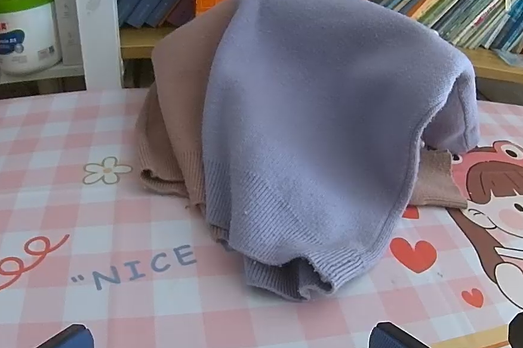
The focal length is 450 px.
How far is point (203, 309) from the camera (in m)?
0.24
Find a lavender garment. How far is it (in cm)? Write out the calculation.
Pixel: (328, 88)
Edges: (204, 106), (415, 180)
Span in pixels = √((415 - 204)² + (180 - 106)²) = 224 px
Real span ≈ 15.3 cm
Depth = focal length · real span / span in pixels = 450 · 15.3 / 224 = 30.7 cm
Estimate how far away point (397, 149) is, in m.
0.28
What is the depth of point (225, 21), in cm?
32.5
